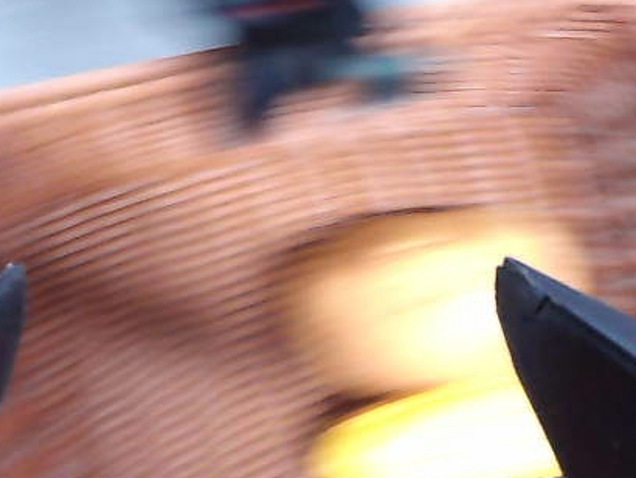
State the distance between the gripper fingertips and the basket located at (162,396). 0.158 m
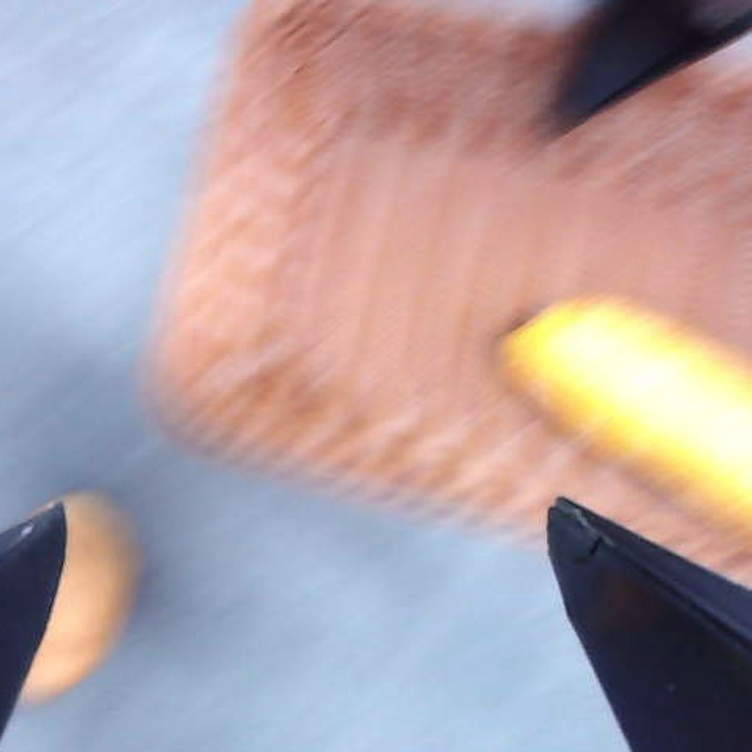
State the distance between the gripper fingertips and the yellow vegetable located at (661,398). 0.235 m
